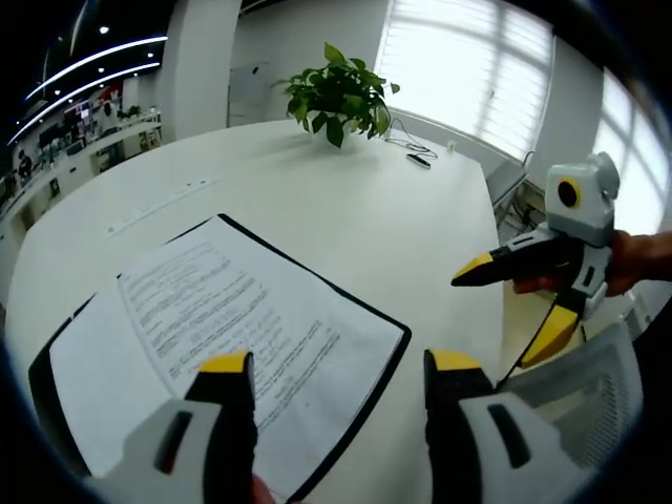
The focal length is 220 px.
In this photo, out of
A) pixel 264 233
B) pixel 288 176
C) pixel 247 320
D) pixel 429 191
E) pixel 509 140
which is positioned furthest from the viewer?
pixel 509 140

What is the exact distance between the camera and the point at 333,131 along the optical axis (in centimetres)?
59.1

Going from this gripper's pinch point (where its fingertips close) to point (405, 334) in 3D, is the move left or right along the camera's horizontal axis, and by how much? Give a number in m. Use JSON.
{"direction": "right", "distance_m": 0.066}

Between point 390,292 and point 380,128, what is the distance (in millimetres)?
661

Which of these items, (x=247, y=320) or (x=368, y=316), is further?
(x=368, y=316)

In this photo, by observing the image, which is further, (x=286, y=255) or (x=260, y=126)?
(x=260, y=126)

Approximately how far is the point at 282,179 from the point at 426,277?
0.348 meters

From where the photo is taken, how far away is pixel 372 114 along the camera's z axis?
65.5cm

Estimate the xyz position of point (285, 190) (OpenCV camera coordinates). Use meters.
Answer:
(-0.103, -0.119, 0.406)

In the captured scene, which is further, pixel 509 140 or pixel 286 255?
pixel 509 140

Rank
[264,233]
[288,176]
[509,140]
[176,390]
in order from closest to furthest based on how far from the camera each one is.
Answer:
[176,390]
[264,233]
[288,176]
[509,140]

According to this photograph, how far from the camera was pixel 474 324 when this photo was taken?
0.752ft

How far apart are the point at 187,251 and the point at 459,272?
1.029ft

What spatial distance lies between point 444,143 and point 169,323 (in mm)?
2338

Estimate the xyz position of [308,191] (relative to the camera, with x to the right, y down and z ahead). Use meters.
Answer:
(-0.059, -0.118, 0.416)

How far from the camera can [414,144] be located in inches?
43.82

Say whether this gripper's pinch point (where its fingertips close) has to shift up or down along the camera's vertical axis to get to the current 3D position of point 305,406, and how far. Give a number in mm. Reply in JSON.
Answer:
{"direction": "down", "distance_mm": 58}

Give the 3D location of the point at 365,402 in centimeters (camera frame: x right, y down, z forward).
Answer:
(2.3, 12.5, 15.3)

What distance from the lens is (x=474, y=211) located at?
0.512 m

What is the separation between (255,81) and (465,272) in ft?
11.049

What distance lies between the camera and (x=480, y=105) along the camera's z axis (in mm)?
1443

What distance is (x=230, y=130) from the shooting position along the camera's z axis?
830 millimetres

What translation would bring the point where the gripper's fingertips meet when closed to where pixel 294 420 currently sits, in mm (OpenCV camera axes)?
(-36, 65, 10)

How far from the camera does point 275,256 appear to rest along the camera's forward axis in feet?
0.837

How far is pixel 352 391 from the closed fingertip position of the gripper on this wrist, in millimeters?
62

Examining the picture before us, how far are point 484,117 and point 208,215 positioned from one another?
2354mm

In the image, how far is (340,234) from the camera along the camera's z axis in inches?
12.76
